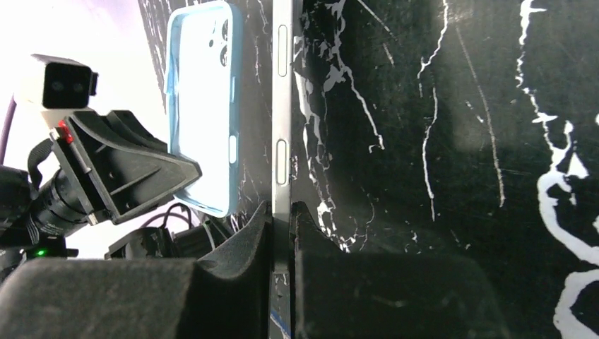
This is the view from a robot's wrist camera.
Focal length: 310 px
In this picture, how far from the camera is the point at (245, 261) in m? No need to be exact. The point at (245, 261) sits about 0.08 metres away.
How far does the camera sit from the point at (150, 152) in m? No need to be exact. Somewhere near 0.25 metres.
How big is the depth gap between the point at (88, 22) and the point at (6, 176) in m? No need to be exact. About 0.33 metres further away.
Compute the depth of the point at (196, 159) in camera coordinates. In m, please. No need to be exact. 0.25 metres, roughly.
